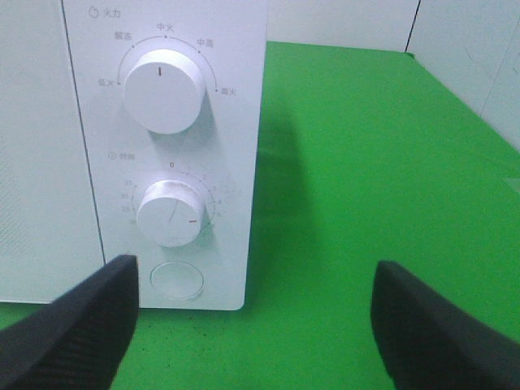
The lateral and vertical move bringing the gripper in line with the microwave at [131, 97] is 5.9 cm left and 4.0 cm up.
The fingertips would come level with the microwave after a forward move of 9.4 cm.
